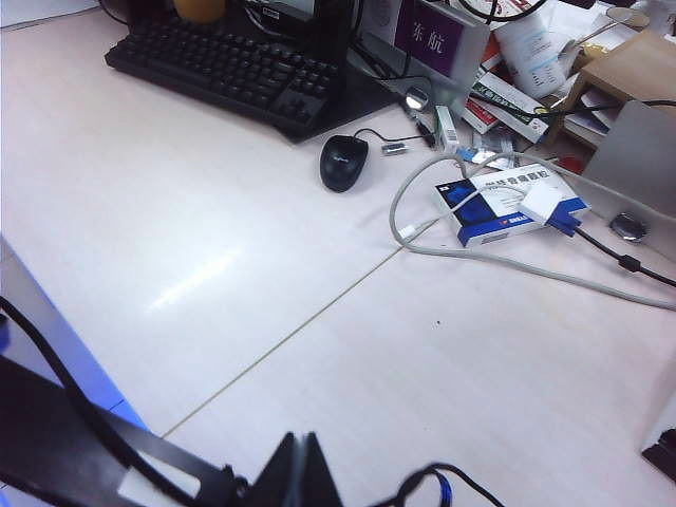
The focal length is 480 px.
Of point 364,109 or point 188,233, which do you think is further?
point 364,109

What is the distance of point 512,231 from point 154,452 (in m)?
0.533

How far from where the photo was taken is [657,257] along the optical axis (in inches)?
25.01

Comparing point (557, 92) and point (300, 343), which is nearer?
point (300, 343)

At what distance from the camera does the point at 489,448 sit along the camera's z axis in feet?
1.505

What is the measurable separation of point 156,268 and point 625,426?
0.526m

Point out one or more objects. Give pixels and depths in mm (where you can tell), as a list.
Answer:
- blue-and-white box (506, 206): 636 mm
- black mouse (343, 162): 644 mm
- keyboard (227, 69): 736 mm
- looped grey cable (462, 252)

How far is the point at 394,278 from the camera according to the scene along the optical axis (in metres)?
0.574

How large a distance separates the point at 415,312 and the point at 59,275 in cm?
39.8

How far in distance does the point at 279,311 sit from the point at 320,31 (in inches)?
18.24

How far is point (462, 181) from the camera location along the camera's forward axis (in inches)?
25.88

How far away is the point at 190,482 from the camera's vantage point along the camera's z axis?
0.194 meters

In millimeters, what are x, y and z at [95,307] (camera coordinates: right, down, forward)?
(-264, 59, 512)

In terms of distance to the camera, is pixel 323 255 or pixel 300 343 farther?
pixel 323 255

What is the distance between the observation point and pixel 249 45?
76.5 centimetres

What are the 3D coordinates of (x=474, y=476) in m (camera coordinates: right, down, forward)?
(0.119, 0.206, 0.441)

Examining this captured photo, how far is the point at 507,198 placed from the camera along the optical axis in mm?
644

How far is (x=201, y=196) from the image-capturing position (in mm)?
626
